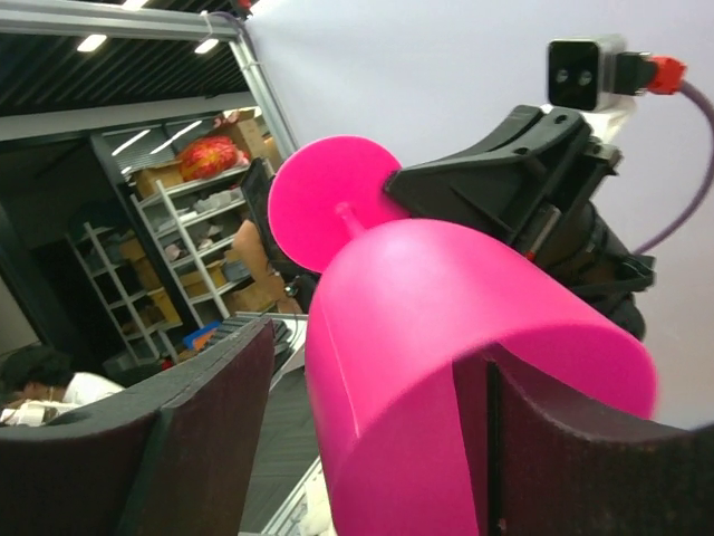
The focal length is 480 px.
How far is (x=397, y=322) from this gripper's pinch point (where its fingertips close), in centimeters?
3.8

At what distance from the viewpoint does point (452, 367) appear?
0.314 ft

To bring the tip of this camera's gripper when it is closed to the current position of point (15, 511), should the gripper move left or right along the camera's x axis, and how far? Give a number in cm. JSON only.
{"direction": "left", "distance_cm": 3.7}

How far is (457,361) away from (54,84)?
4.32 metres

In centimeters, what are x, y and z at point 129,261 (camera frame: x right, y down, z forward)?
(-198.8, -5.4, 430.1)

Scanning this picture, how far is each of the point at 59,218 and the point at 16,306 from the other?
0.79m

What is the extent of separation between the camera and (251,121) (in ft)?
16.34

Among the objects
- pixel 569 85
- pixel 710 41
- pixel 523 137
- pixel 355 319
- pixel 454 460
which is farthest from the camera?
pixel 710 41

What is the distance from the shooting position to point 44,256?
406.4cm

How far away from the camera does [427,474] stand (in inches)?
3.98

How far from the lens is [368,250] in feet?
0.50

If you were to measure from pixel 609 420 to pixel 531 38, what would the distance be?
2.346 feet

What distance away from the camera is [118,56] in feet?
11.78

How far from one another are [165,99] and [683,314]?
482.1 centimetres

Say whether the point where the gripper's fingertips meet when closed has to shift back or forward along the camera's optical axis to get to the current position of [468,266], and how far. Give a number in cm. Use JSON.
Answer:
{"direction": "back", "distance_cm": 2.1}

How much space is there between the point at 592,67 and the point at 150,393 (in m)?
0.29

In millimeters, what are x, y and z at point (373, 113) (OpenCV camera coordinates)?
(29, -262, 812)

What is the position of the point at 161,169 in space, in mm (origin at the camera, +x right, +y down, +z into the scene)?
(-1707, -865, 4267)

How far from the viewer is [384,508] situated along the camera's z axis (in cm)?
10.2

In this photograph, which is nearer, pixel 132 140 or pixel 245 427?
pixel 245 427

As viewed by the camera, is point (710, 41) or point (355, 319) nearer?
point (355, 319)

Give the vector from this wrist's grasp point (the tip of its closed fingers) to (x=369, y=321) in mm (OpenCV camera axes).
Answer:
(2, -5, -28)

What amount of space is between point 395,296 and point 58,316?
455.9 centimetres

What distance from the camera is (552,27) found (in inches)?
25.23

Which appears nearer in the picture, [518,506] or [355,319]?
[518,506]

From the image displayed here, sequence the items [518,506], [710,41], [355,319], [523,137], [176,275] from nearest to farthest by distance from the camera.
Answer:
[518,506] < [355,319] < [523,137] < [710,41] < [176,275]

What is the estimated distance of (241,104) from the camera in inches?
195.34
